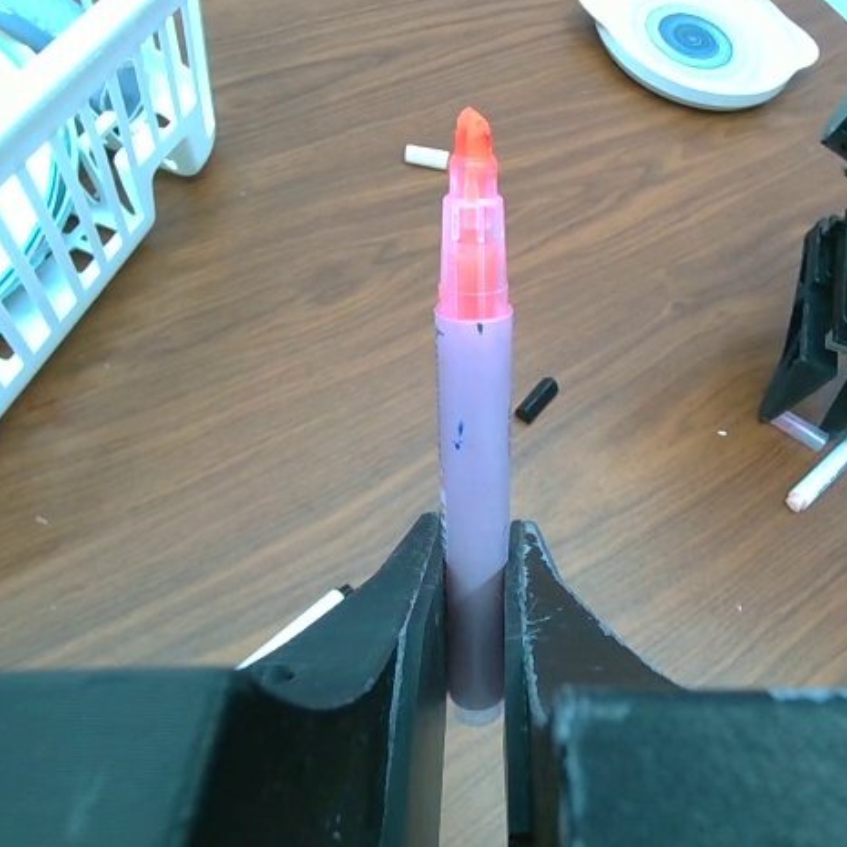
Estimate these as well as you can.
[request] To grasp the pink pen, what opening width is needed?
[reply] 0.010 metres
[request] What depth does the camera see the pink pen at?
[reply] 0.095 metres
